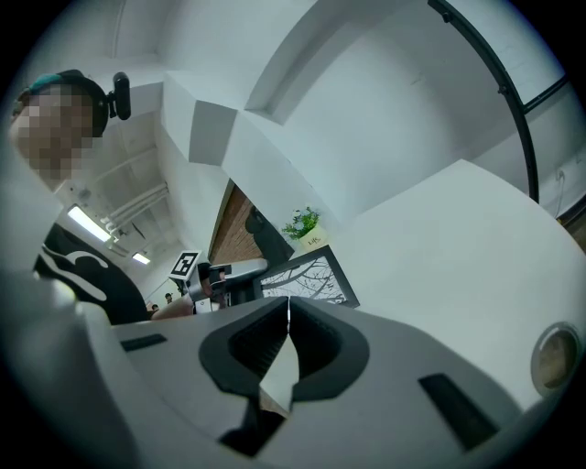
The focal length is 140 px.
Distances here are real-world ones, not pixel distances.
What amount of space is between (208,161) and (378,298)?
101.1 cm

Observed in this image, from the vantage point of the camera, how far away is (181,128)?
0.538 meters

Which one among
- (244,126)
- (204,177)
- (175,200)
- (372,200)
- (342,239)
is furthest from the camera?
(175,200)

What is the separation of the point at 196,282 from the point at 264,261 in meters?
0.119

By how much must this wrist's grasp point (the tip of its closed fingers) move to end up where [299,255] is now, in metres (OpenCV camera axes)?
(0.039, 0.059, 0.548)

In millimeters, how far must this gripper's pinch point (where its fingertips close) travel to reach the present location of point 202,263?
189

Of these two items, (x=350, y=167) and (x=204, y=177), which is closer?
(x=350, y=167)

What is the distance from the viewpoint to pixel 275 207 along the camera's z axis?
747mm

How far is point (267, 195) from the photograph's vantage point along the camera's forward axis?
0.723 m

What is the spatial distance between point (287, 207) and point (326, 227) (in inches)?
8.60

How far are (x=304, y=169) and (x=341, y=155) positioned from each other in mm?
200

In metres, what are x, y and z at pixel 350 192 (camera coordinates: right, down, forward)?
(0.292, -0.199, 0.667)

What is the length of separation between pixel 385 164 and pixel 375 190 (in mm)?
129

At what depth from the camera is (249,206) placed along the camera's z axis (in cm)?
122.3

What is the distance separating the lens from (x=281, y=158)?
54.9 cm

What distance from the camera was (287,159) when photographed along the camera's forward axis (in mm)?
540

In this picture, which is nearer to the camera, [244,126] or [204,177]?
[244,126]

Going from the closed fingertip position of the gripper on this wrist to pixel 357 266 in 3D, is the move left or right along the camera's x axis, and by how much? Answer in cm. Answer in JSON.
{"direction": "right", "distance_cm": 15.8}

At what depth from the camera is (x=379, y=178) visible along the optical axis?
55.0cm

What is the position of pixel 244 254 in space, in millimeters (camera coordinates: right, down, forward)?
(-728, 335, 1971)

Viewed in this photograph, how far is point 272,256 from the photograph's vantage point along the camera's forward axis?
1079 millimetres

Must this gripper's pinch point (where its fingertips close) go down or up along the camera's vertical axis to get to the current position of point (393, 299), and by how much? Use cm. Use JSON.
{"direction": "down", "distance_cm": 5.2}

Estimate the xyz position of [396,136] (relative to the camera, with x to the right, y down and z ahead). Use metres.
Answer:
(0.416, -0.380, 0.413)

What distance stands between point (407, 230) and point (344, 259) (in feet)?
0.575

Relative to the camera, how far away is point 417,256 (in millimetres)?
196

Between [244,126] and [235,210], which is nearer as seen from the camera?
[244,126]

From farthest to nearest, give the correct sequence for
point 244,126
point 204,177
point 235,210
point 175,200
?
1. point 175,200
2. point 235,210
3. point 204,177
4. point 244,126
